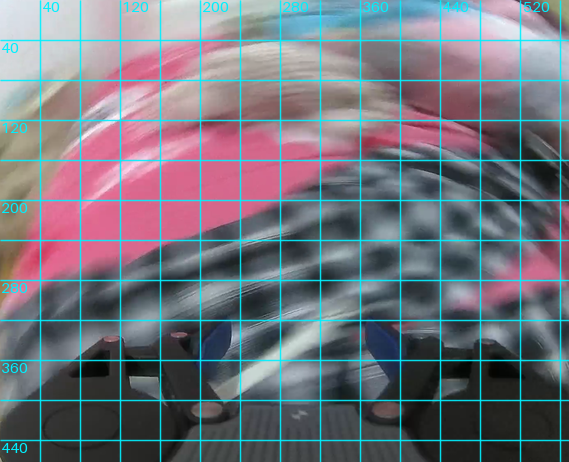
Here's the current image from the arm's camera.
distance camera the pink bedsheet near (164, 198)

~369 millimeters

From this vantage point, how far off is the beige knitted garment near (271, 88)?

~429 millimeters

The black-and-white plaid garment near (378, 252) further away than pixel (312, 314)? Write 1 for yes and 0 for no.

1

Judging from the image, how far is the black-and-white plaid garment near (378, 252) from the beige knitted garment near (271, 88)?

~290 millimeters

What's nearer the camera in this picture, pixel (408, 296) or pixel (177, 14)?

Pixel (408, 296)

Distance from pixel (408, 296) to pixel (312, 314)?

~93 millimeters

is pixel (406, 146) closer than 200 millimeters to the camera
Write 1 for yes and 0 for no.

0

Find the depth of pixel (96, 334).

~235 millimeters

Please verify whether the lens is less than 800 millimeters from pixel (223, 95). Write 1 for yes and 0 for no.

1

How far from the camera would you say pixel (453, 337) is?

~235 millimeters

